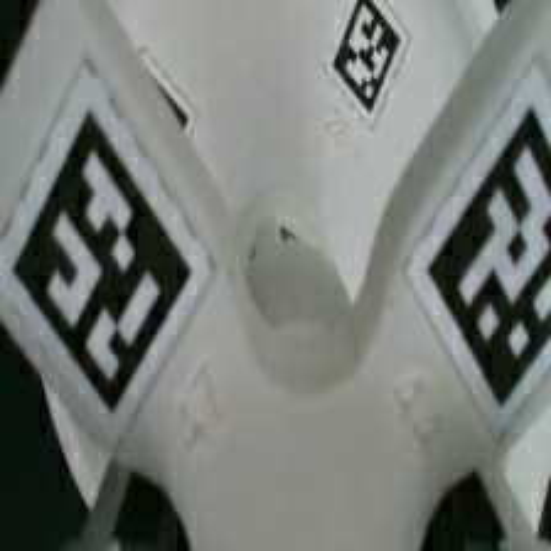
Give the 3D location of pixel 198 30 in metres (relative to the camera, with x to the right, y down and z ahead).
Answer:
(-0.032, -0.054, 0.155)

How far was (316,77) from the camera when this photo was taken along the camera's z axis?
0.160 meters

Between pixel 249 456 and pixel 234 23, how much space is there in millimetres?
120

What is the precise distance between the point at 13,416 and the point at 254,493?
0.169 meters

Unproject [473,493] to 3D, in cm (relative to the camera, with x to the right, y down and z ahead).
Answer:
(3.0, 1.9, 6.0)

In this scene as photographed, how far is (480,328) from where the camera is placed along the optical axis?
0.055 meters

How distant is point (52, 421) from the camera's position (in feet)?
0.592

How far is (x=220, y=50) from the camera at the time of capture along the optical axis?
0.156 metres

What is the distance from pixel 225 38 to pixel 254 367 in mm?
117

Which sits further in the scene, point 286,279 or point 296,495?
point 286,279

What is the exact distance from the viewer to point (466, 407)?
0.058 m

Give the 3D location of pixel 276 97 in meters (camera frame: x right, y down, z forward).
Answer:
(-0.001, -0.040, 0.160)

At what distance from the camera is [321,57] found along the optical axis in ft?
0.521

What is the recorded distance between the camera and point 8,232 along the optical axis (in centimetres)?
5.1

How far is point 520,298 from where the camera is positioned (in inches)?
2.15

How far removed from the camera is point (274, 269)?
0.102 metres

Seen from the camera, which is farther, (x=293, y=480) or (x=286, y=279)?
(x=286, y=279)

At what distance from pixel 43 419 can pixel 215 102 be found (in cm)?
11.5

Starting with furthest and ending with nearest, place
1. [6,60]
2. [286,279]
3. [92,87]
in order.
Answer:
[6,60] → [286,279] → [92,87]

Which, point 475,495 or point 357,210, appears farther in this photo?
point 357,210

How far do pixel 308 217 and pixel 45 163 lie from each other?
11.9 cm

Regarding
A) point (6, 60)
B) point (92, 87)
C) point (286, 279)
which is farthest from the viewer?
point (6, 60)

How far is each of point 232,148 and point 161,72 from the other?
0.033 m
